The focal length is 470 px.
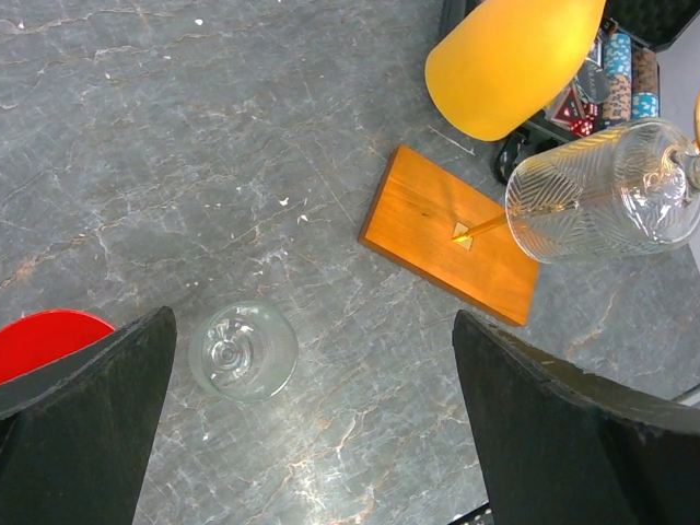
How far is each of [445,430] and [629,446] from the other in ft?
1.470

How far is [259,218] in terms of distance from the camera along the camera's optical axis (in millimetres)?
451

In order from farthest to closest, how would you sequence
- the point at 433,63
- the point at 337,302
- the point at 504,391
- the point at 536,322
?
1. the point at 536,322
2. the point at 337,302
3. the point at 433,63
4. the point at 504,391

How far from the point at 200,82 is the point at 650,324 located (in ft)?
2.085

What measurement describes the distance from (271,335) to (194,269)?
9.1 centimetres

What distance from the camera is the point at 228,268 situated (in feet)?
1.407

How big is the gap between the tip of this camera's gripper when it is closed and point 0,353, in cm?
17.8

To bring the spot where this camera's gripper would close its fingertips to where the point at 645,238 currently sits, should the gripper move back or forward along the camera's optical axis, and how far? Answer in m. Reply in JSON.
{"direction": "forward", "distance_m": 0.085}

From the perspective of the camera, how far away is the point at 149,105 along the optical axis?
16.88 inches

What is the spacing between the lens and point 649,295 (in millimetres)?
662

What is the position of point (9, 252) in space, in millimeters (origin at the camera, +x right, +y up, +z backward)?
(-271, 8, -358)

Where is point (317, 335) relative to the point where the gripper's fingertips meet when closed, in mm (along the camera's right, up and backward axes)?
(-21, -51, -303)

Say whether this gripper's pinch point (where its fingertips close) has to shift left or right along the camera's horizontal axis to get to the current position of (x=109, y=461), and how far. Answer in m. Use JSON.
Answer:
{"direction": "left", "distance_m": 0.041}

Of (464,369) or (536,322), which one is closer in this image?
(464,369)

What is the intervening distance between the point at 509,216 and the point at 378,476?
29.0cm

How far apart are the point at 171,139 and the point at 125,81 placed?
0.067m

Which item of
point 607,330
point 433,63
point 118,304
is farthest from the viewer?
point 607,330

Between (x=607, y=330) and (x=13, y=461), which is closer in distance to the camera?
(x=13, y=461)

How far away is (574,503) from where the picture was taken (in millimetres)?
82

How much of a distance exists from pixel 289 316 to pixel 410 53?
0.355 m

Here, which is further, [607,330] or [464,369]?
[607,330]

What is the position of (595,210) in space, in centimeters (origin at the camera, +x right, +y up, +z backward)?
(12.1, 2.6, -24.0)

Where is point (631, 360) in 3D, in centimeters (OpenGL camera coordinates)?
(35.8, -12.5, -62.1)

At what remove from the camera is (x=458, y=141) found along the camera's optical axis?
576 mm

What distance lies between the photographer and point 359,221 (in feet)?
1.629

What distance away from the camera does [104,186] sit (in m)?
0.398

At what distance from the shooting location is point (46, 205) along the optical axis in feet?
1.232
